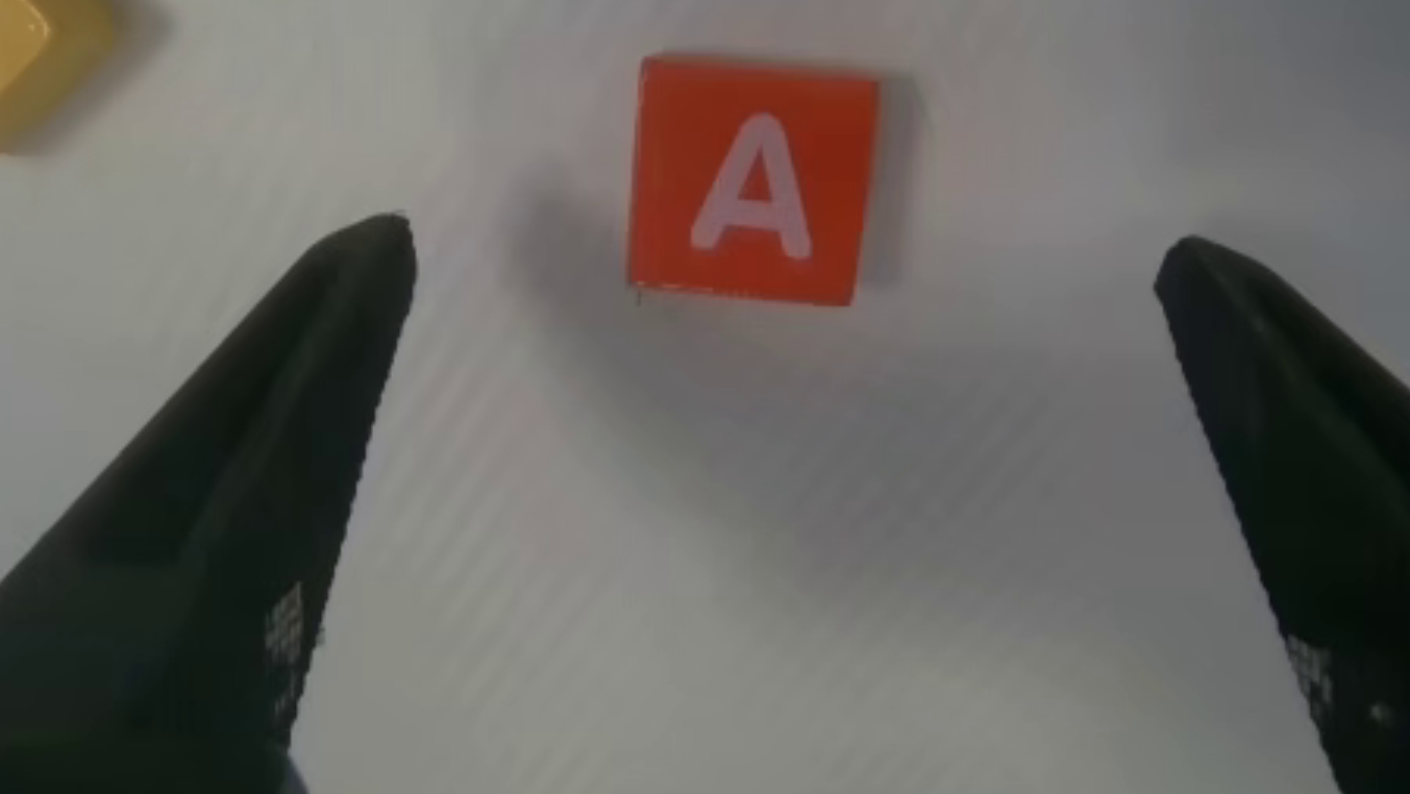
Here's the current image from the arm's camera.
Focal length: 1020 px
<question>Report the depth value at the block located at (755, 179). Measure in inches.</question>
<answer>5.0</answer>
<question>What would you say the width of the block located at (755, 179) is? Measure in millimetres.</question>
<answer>30</answer>
